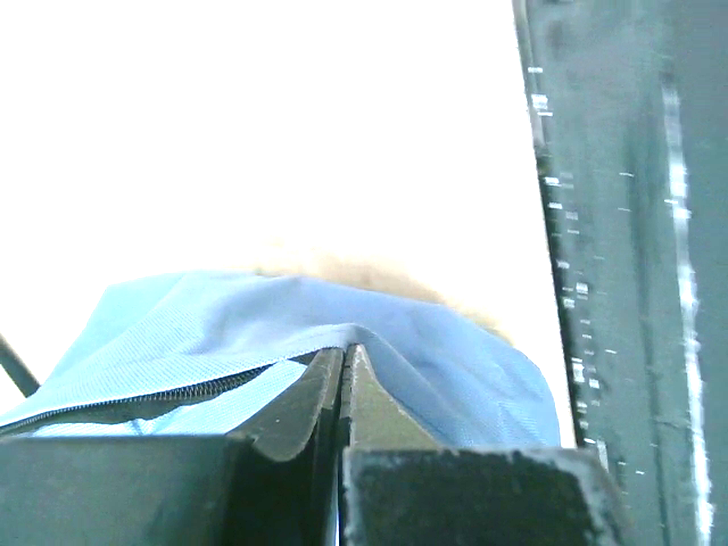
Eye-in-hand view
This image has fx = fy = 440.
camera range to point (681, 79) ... 9 in.
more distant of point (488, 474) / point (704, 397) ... Point (704, 397).
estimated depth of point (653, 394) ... 10 in.
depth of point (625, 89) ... 9 in.
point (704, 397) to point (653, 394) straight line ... 1 in.
